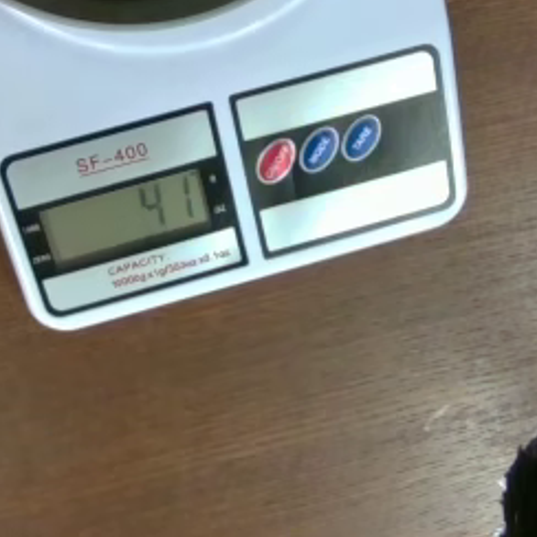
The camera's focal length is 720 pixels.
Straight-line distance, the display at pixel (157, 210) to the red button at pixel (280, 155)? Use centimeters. 4.3 centimeters
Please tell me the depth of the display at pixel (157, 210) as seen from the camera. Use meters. 0.229 meters
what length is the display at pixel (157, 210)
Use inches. 2.0 inches
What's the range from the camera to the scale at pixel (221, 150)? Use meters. 0.226 meters
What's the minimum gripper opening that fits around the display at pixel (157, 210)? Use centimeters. 1.9 centimeters
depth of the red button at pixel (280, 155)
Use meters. 0.229 meters
